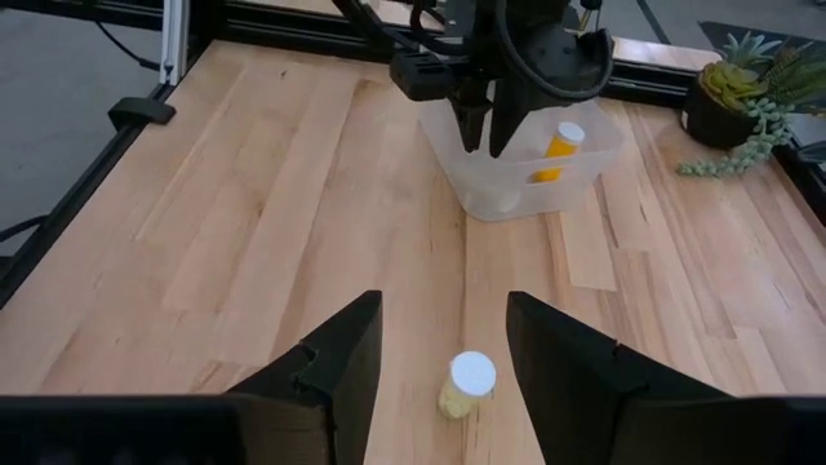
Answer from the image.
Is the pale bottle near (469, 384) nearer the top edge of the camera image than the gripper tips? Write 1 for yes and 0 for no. 0
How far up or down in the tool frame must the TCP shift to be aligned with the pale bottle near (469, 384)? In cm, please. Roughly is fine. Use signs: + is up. -11
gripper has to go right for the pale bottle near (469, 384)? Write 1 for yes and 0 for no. 1
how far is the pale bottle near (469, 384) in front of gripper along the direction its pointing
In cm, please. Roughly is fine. 10
